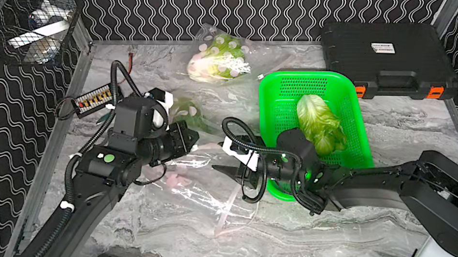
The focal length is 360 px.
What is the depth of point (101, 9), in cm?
117.3
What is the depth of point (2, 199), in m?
0.847
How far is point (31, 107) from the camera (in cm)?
96.4
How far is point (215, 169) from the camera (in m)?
0.792
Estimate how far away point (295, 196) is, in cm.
69.6
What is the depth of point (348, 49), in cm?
112.5
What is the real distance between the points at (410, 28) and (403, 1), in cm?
10.0
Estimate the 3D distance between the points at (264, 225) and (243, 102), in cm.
36.0
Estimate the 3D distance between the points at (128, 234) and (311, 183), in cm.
45.4
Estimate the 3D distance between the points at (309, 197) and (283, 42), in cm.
69.6
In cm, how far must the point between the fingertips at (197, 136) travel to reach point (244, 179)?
14.2
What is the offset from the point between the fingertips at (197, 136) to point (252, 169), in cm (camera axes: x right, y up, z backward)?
11.9, -5.9, 6.1
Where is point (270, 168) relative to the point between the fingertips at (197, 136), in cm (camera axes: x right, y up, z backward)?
15.6, -5.5, 6.0
